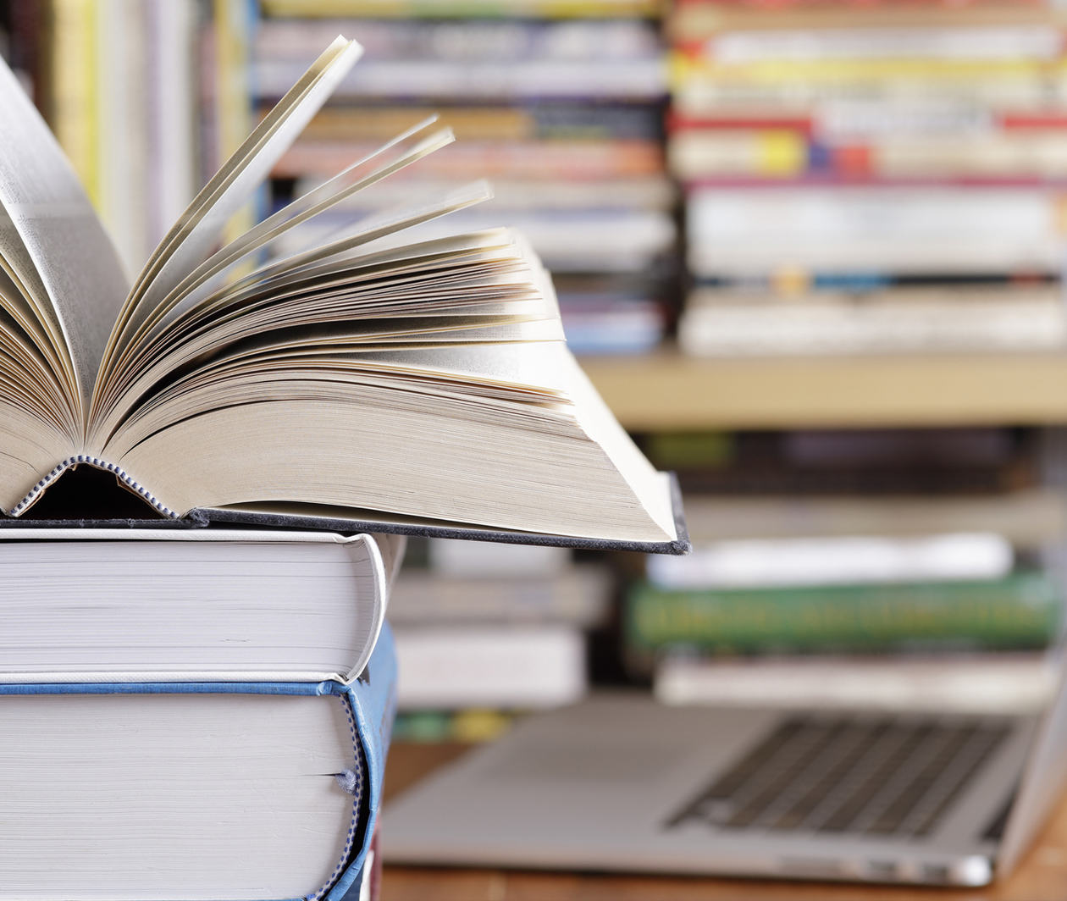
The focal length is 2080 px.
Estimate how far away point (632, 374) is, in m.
1.079
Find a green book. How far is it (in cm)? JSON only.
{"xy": [846, 617], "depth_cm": 117.2}
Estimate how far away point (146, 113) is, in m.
1.067
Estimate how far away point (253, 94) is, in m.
1.147
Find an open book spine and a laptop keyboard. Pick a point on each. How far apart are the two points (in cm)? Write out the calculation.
Open book spine: at (98, 465), depth ≈ 68.1 cm
Laptop keyboard: at (848, 777), depth ≈ 88.4 cm
Offset across the image ≈ 30.7 cm
Depth offset = 88.4 - 68.1 = 20.3 cm
Distance = √(offset across the image² + depth offset²) = √(30.7² + 20.3²) = 36.8 cm
